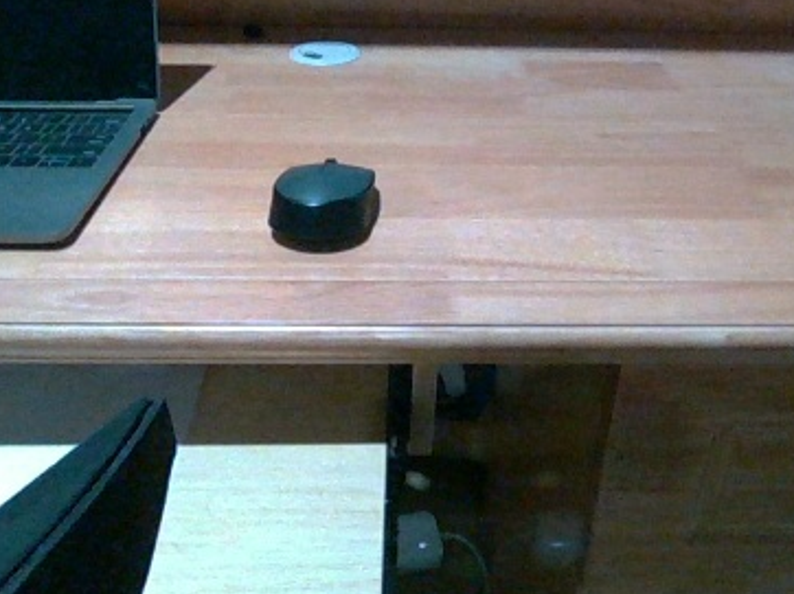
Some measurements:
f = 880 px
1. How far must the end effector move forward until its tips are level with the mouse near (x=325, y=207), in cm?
Roughly 35.2cm ahead of the tips.
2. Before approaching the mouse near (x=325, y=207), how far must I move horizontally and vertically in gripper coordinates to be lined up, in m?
Move the gripper 0.070m left and 0.164m down.
